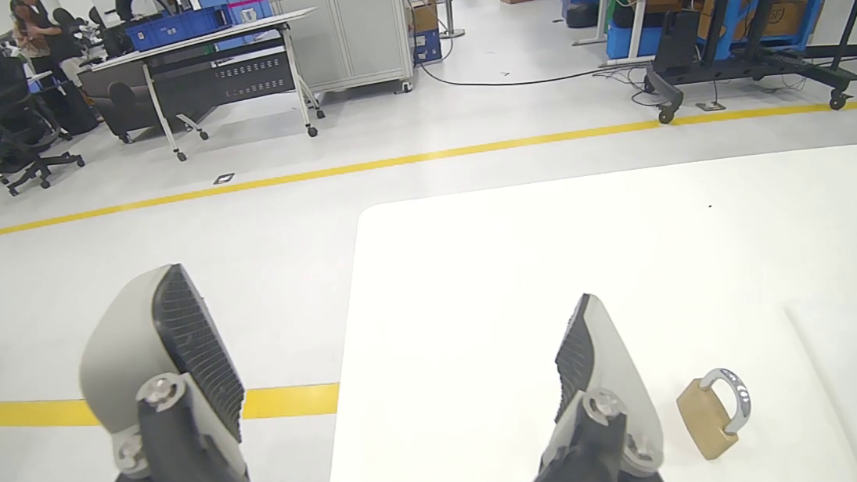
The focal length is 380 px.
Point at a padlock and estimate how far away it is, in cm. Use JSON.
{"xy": [710, 425], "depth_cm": 23.6}
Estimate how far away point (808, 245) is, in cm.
34.3
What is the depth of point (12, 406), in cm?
133.9
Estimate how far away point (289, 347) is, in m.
1.335
